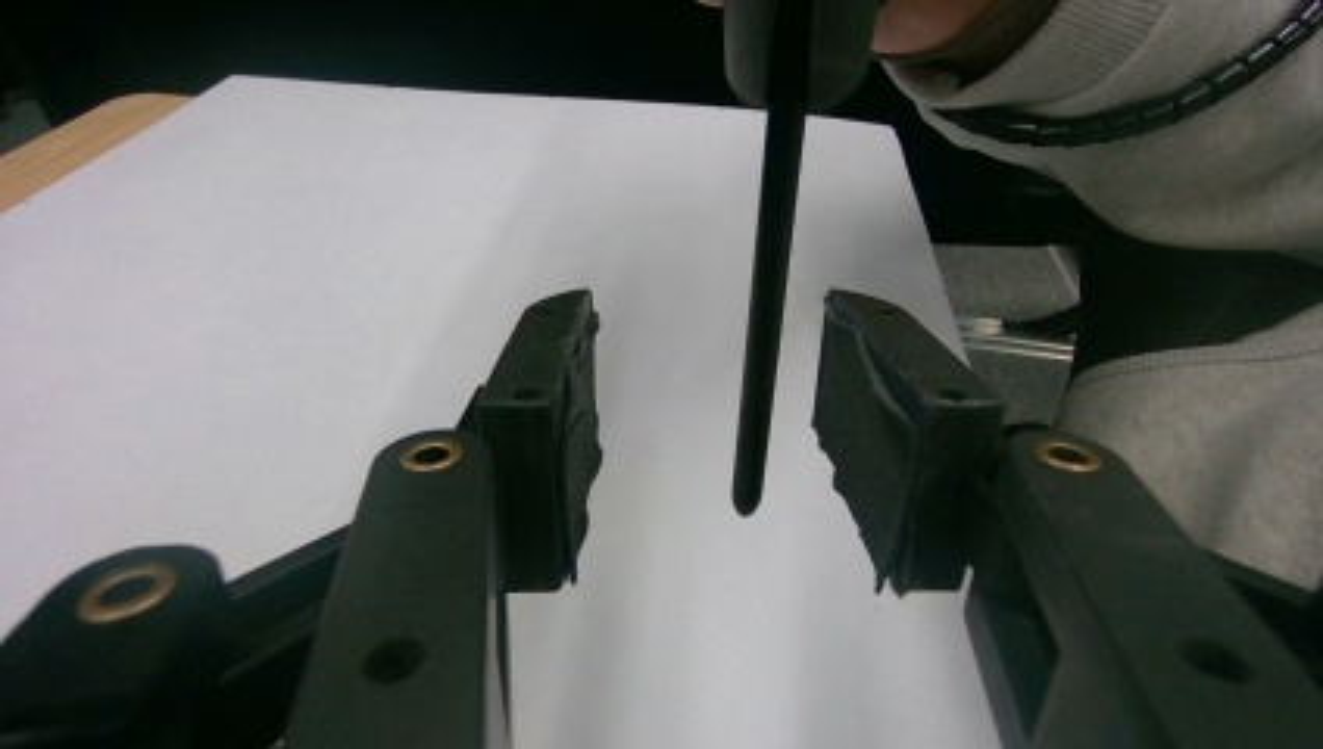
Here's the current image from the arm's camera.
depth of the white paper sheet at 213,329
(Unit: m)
0.299

